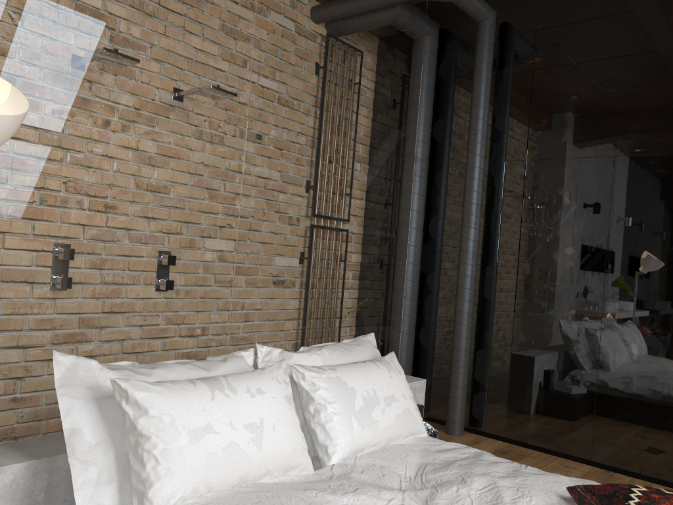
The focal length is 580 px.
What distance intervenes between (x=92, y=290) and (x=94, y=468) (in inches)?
26.2

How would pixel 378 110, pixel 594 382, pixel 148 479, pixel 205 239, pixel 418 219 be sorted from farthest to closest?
pixel 418 219
pixel 594 382
pixel 378 110
pixel 205 239
pixel 148 479

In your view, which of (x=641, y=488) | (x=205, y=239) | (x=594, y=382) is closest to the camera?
(x=641, y=488)

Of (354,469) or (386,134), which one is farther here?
(386,134)

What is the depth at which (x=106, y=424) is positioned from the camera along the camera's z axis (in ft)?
5.83

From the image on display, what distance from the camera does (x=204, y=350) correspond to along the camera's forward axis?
2514mm

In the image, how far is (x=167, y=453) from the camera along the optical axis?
1692 mm

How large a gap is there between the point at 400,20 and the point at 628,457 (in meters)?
3.04

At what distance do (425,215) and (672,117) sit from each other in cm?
181

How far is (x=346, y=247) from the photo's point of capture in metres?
3.23

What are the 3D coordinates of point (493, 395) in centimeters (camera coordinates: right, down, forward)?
(114, 103, 422)

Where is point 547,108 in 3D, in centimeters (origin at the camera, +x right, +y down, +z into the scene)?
(148, -101, 410)

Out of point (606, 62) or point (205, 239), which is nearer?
point (205, 239)

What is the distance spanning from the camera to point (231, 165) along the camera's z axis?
8.45ft

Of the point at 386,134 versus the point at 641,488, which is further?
the point at 386,134

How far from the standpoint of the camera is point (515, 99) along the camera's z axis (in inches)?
168

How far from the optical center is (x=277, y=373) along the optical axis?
217 cm

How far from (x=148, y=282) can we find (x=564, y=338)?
112 inches

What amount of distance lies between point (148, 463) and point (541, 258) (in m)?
3.15

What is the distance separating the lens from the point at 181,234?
7.85ft

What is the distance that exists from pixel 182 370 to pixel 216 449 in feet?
1.22

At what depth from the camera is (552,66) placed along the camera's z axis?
4.10 metres

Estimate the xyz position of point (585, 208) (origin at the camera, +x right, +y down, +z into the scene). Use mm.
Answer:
(1666, -296, 3894)
